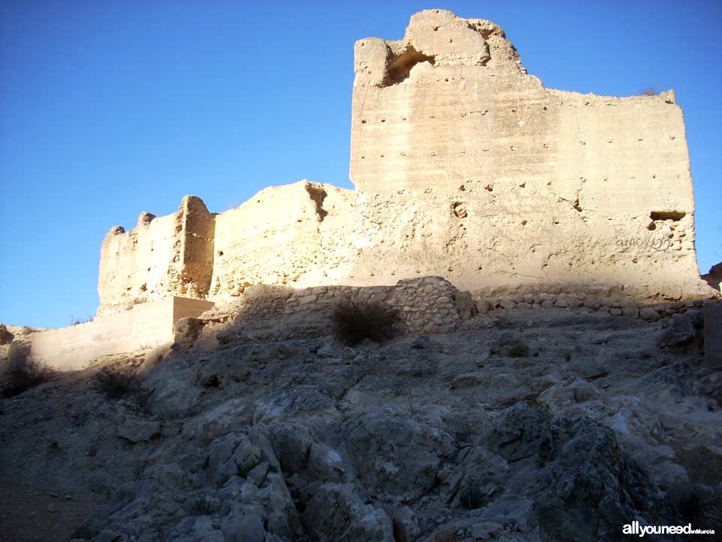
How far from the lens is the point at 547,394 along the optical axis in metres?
6.82

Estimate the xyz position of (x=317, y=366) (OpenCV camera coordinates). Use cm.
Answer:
(-55, 122, 941)

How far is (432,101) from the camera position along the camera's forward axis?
46.9 ft

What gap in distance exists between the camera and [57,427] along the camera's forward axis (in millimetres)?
10414

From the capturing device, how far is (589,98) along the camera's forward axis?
1367 cm

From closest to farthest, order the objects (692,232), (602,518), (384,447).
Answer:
(602,518) < (384,447) < (692,232)

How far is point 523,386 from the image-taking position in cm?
746

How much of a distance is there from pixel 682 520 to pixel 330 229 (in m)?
11.4

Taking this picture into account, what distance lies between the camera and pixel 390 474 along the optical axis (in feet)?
18.7

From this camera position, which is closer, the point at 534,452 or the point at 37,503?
the point at 534,452

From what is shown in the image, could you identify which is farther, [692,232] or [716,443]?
[692,232]

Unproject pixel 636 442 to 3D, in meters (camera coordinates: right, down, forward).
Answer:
(2.12, 1.31, 5.63)

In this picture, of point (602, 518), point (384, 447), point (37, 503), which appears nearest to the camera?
point (602, 518)

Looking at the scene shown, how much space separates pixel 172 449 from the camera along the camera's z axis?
27.2 feet

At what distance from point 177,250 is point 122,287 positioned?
2.86 meters

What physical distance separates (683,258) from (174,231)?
12263 millimetres

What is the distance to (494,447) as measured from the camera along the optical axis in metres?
5.62

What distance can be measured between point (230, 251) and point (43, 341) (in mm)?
4976

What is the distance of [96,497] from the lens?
846 centimetres

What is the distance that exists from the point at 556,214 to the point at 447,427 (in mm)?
7684

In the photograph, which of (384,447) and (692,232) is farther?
(692,232)

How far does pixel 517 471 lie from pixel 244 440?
2107mm

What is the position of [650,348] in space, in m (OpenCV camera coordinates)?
(3.10, 0.83, 7.86)
